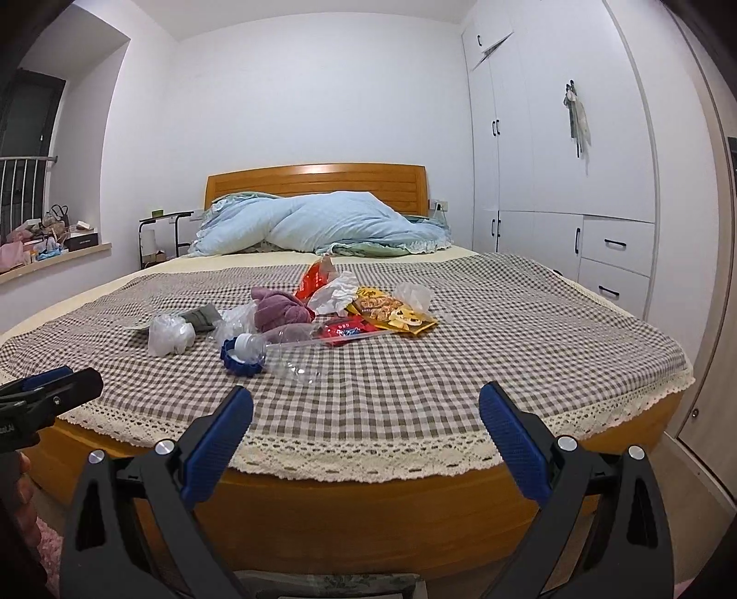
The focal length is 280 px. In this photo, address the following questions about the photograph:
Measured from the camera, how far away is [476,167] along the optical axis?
2040 millimetres

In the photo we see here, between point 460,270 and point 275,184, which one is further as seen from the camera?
point 275,184

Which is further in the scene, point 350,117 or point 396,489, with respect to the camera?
point 350,117

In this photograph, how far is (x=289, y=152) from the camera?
77.77 inches

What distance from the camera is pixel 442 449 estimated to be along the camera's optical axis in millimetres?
205

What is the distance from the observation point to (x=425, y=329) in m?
0.44

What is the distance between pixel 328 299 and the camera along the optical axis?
1.684 ft

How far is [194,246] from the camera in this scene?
4.919ft

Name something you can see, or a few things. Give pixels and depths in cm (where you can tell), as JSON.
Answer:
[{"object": "blue ring", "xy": [239, 361]}, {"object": "red wrapper", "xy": [345, 329], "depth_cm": 41.5}, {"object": "yellow snack packet", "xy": [391, 313], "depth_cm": 45.4}, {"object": "light blue quilt", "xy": [323, 226], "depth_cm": 130.1}, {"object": "clear plastic bottle", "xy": [294, 355]}]

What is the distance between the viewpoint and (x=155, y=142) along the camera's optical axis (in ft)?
5.62

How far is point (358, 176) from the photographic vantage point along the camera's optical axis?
2015mm

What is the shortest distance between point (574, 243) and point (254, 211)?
5.859ft

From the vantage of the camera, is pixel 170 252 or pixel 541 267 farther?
pixel 170 252

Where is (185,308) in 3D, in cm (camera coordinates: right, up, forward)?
(-38.9, -0.7, 52.3)

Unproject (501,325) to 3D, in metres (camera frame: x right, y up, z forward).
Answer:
(0.229, -0.035, 0.443)

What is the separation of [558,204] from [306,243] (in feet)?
4.35

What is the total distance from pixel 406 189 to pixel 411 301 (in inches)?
72.21

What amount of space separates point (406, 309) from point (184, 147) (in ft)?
8.39
